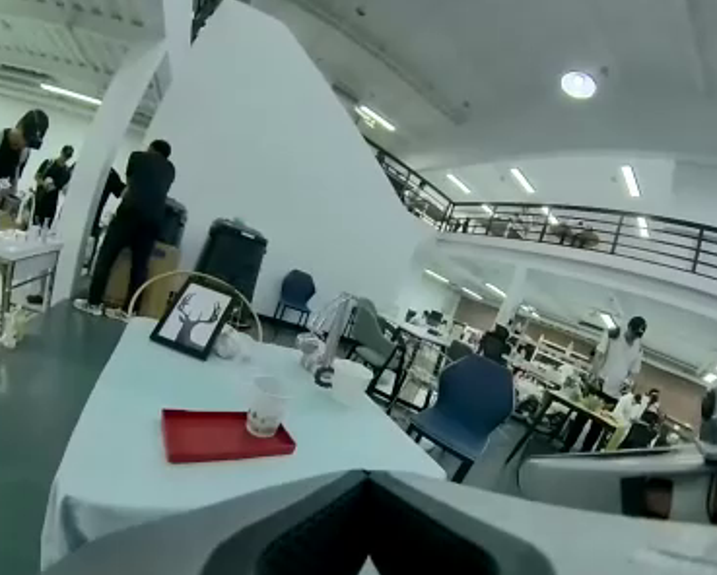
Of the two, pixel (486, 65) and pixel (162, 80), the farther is pixel (486, 65).
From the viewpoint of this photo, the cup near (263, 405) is 0.4 metres away.
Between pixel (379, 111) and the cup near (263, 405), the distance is 6.0 metres.
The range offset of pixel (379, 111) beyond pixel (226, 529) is 5.2 metres.
